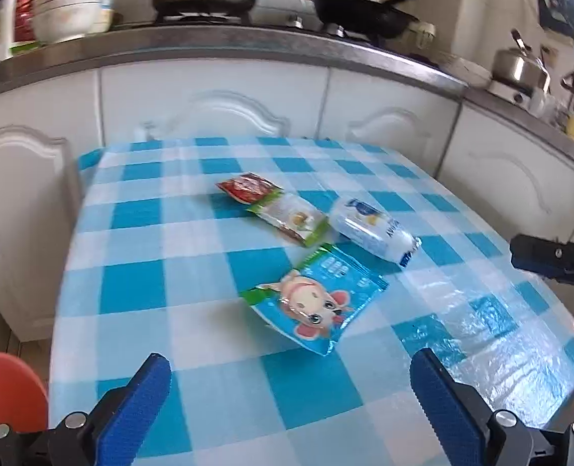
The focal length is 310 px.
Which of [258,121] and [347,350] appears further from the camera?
[258,121]

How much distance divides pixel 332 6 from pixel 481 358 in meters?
0.837

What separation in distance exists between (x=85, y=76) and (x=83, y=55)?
44 mm

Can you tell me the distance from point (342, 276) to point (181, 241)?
6.00 inches

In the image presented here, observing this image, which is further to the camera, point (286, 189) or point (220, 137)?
point (220, 137)

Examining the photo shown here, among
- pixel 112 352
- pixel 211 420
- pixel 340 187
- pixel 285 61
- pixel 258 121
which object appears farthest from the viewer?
pixel 258 121

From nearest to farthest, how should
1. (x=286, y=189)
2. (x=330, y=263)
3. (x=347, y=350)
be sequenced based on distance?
(x=347, y=350)
(x=330, y=263)
(x=286, y=189)

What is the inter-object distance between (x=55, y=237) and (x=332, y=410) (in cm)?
60.9

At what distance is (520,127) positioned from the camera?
53.3 cm

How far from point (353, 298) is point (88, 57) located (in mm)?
494

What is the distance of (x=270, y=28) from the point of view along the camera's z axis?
430 millimetres

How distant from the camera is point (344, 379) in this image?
190 millimetres

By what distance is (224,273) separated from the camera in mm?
255

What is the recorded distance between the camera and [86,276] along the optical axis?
223mm

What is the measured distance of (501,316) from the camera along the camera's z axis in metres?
0.268

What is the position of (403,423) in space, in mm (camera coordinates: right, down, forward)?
(78, 124, 165)

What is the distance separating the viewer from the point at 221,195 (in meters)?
0.362

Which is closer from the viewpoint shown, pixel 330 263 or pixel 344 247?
pixel 330 263

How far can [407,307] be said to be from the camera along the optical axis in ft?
0.849

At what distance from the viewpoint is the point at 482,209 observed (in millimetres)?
677

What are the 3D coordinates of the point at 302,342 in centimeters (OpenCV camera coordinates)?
(1.0, 7.1, 19.2)

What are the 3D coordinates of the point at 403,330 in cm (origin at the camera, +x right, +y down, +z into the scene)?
(9.8, 7.9, 23.5)

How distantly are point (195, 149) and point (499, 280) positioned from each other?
0.485 m
